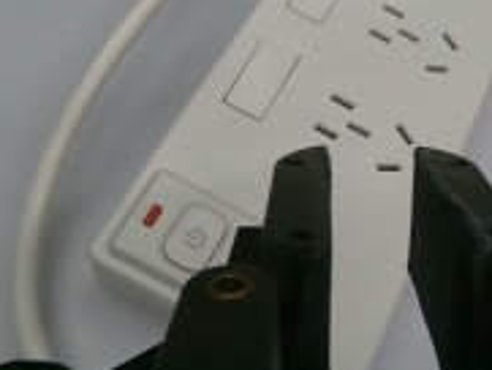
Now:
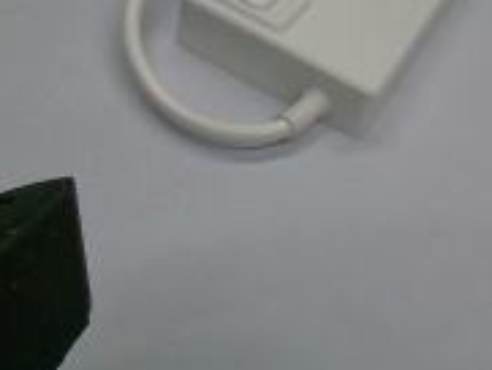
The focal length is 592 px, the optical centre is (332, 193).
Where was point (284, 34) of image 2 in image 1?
hidden
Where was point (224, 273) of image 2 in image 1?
out of view
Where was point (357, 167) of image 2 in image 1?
out of view
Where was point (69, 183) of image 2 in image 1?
on the gripper
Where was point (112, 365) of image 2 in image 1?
out of view
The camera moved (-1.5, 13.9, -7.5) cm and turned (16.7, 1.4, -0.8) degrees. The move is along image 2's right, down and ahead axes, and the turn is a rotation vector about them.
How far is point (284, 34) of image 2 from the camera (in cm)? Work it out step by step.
In image 1: hidden, so can't triangulate
Depth by eye ≈ 22.5 cm
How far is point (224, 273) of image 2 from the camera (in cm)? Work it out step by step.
In image 1: out of view, so can't triangulate
Depth by eye ≈ 18.5 cm
